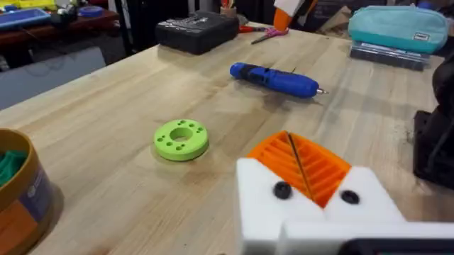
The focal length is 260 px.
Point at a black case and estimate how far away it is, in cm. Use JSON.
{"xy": [196, 30], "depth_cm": 72.6}
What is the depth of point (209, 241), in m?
0.300
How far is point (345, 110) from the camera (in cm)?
52.7
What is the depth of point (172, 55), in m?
0.735
